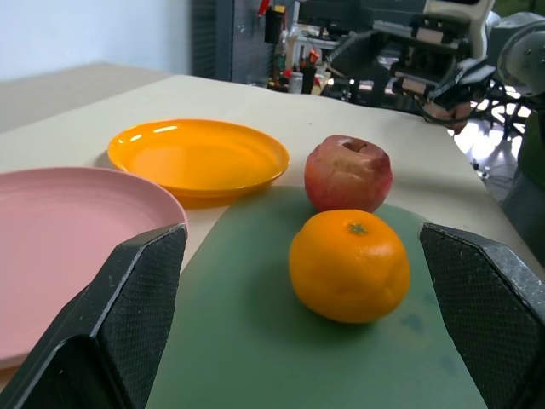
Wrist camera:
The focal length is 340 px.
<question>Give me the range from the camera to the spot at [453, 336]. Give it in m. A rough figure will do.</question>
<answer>Depth: 0.08 m.</answer>
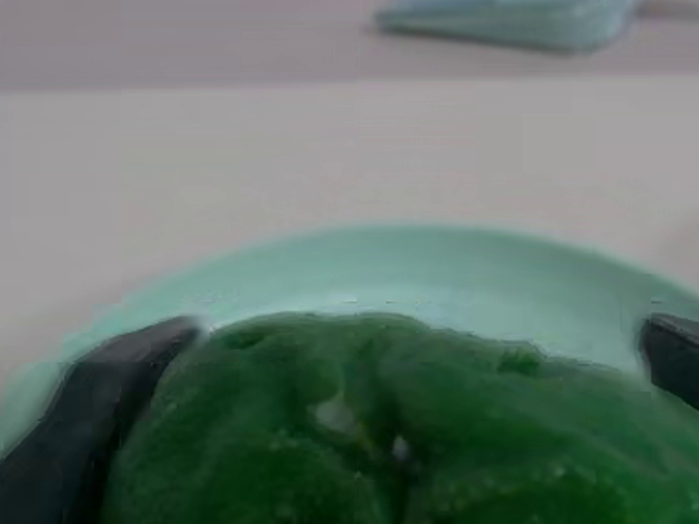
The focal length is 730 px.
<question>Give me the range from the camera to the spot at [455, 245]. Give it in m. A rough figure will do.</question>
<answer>Depth: 0.21 m.</answer>
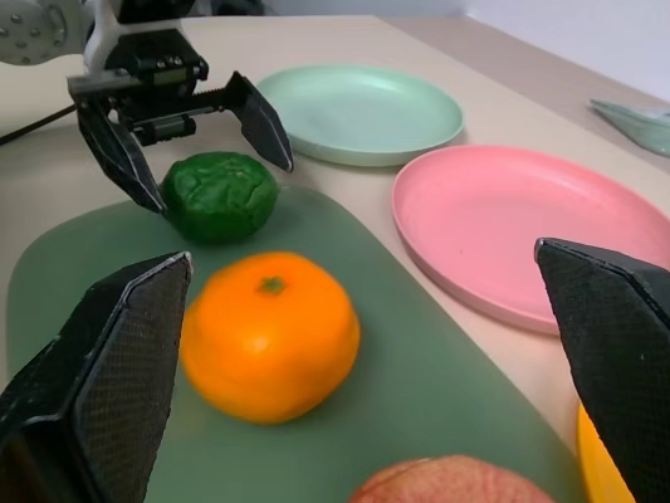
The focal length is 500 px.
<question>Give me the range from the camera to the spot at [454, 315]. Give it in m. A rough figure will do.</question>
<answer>Depth: 0.29 m.</answer>
